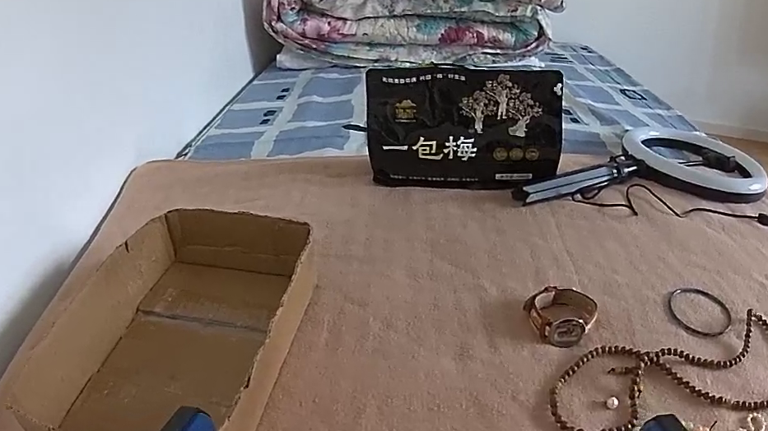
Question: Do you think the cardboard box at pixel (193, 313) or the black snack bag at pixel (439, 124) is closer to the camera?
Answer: The cardboard box is closest.

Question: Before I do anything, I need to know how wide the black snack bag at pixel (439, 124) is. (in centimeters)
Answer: About 14.6 centimeters across.

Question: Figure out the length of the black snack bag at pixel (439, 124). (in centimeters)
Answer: It's 23.4 centimeters long.

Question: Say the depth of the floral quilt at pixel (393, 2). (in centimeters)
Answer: 111.0 centimeters.

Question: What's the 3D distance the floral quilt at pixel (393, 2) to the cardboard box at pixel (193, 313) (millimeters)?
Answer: About 989 millimeters, straight-line.

